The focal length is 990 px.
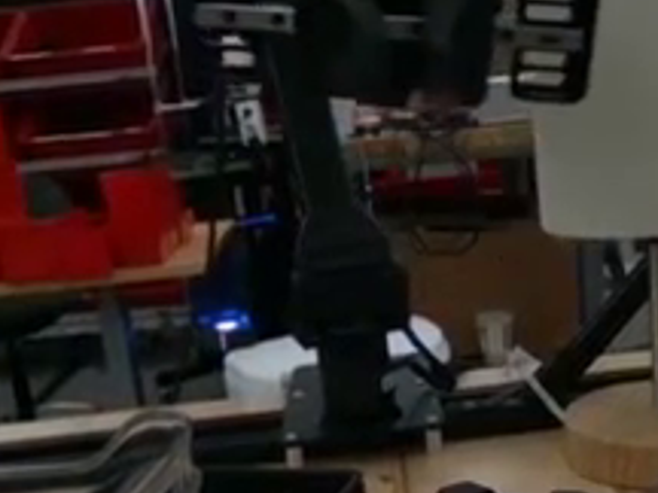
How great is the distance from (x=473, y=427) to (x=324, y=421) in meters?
0.12

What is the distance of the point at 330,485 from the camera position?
568 millimetres

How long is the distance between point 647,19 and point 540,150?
4.21 inches

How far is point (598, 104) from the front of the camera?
0.62 m

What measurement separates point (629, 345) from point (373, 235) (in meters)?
0.24

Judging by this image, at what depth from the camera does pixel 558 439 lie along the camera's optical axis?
0.74 metres

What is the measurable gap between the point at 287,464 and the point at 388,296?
6.23 inches

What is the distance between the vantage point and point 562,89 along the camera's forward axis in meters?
0.47

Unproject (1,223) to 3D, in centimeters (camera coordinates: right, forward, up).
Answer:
(-71.5, 232.6, 4.1)

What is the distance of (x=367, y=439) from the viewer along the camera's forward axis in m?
0.77

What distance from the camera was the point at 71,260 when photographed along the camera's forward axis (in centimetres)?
233.6

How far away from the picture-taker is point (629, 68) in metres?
0.61

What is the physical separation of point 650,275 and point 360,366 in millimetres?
232

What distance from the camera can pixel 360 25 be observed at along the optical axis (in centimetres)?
42.8

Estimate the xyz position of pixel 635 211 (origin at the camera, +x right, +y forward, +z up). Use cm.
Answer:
(19.6, 62.0, 2.3)

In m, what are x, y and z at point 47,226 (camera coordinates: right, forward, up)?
(-0.619, 2.328, 0.035)

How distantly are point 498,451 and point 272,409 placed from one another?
0.707 ft

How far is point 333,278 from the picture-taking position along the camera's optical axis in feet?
2.40
